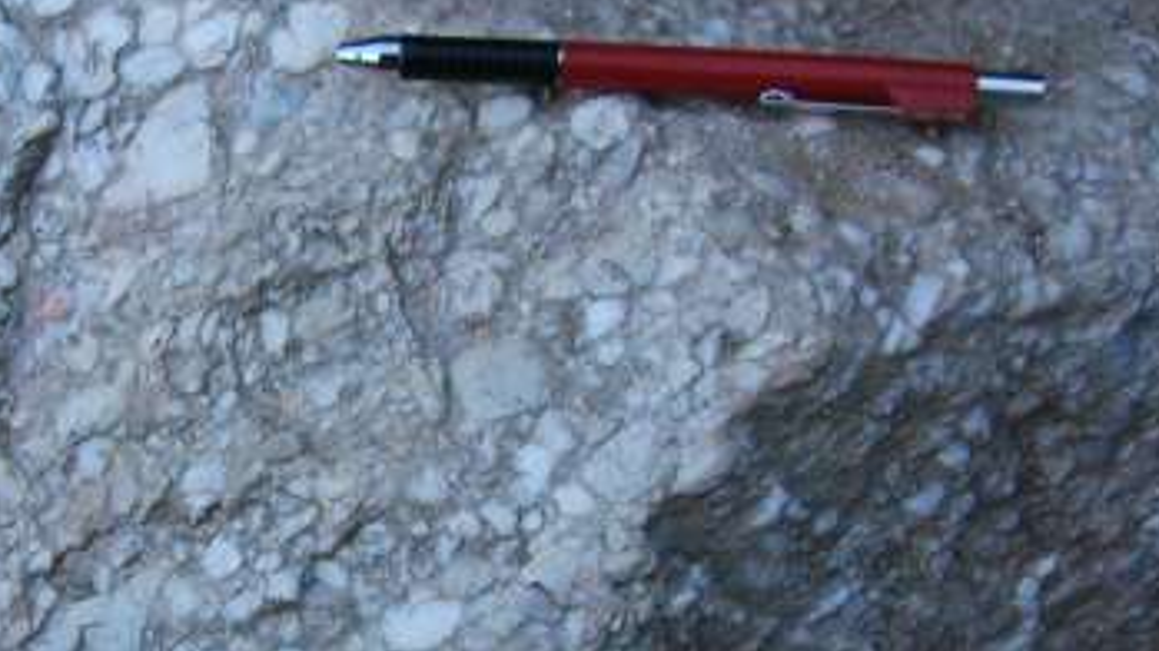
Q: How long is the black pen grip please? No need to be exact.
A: My estimate is 0.03 m.
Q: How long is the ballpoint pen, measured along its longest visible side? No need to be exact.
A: Roughly 0.14 m at its longest.
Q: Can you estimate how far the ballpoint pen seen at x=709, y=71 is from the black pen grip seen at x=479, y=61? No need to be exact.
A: Roughly 0.05 m in a straight line.
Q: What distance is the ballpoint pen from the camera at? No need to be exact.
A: Somewhere near 0.63 m.
